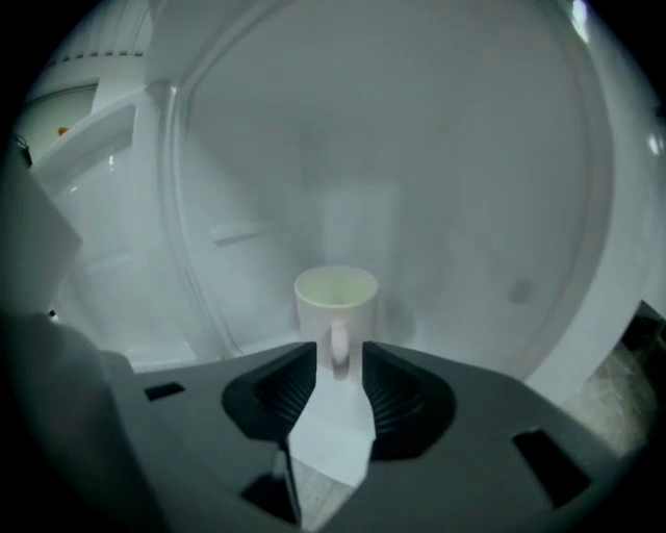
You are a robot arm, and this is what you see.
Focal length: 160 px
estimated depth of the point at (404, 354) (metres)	0.080
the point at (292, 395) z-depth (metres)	0.074
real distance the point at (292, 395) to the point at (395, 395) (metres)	0.058
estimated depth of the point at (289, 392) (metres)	0.071
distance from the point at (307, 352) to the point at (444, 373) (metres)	0.079
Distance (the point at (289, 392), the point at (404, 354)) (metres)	0.069
